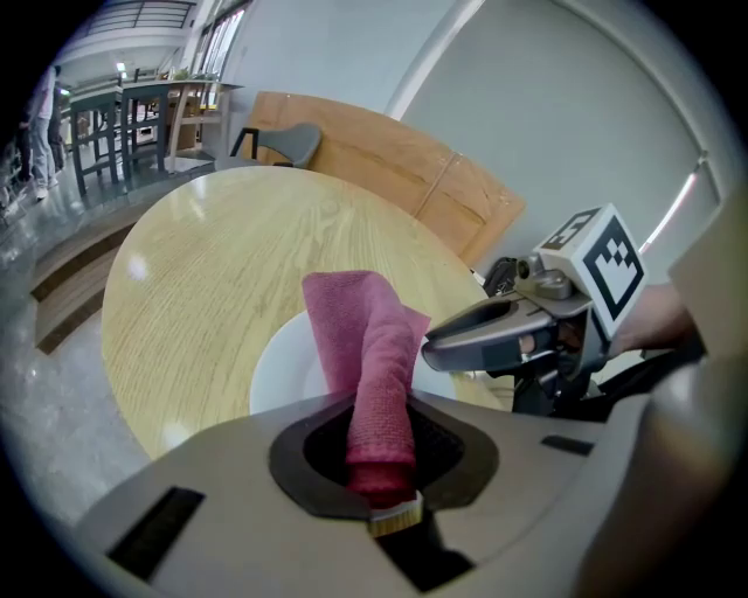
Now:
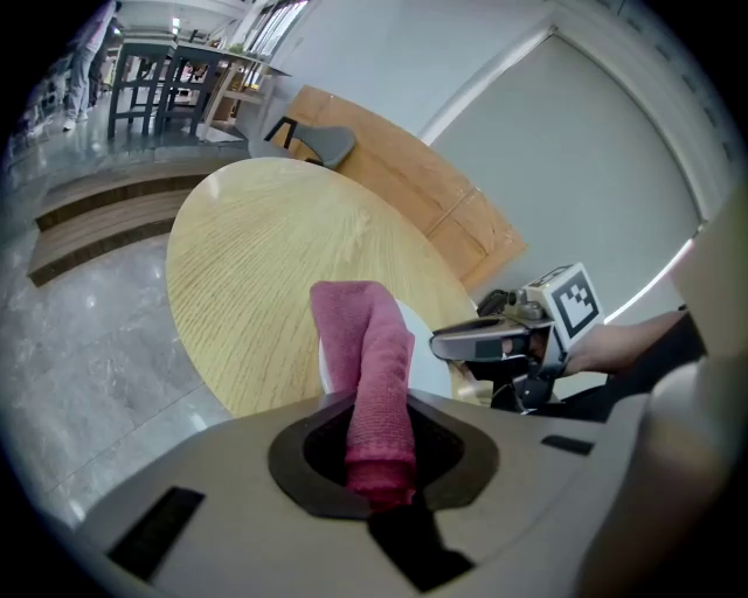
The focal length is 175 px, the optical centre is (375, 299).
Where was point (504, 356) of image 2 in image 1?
[524, 358]
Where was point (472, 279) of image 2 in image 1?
[473, 252]
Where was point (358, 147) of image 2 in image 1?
[326, 140]
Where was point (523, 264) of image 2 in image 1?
[524, 226]
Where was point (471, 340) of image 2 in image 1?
[476, 346]
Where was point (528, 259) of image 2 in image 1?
[529, 220]
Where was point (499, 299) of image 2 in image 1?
[507, 267]
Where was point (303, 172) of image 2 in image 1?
[253, 177]
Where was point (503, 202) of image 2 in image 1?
[490, 164]
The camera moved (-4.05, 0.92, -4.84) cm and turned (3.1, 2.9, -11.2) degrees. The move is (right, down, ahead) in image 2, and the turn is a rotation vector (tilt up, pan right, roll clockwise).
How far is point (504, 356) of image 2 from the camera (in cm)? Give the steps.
In image 1: (524, 358)
Lens distortion: too large to triangulate
Depth ≈ 15.1 cm
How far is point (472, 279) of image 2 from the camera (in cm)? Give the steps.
In image 1: (473, 252)
Lens distortion: too large to triangulate
Depth ≈ 91.4 cm
